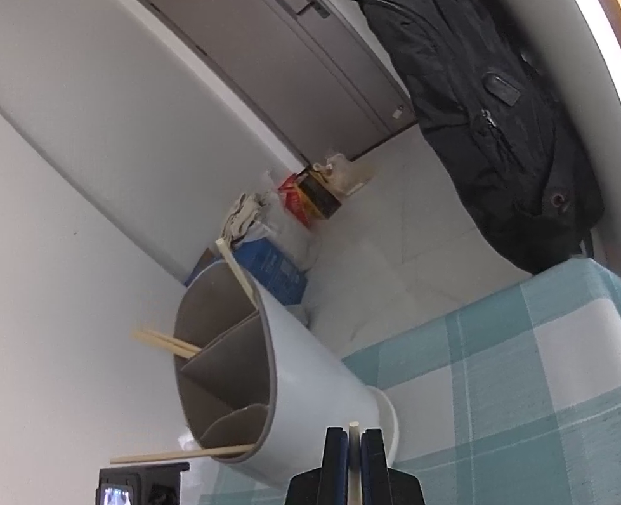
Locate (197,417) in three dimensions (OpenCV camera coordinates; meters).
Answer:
(-0.087, 0.118, 0.264)

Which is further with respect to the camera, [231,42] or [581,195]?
[231,42]

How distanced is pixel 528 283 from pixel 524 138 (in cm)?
16.1

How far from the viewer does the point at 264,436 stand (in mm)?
206

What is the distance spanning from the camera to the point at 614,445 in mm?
146

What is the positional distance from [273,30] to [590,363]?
99.13 inches

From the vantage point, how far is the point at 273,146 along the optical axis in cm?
260.9

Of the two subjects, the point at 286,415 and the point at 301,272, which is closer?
the point at 286,415

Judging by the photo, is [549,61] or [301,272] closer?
[549,61]

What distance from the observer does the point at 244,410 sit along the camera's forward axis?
9.11 inches

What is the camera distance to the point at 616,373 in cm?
17.6

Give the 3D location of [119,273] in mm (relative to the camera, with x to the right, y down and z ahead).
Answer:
(-680, 43, 1280)

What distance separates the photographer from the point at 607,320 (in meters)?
0.208

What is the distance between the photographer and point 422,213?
1.428 m

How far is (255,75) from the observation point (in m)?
2.389

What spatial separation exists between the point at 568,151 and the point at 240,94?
243.5 cm

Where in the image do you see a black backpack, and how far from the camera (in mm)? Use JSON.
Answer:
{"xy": [477, 88], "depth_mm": 334}

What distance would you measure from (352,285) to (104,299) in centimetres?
86.7
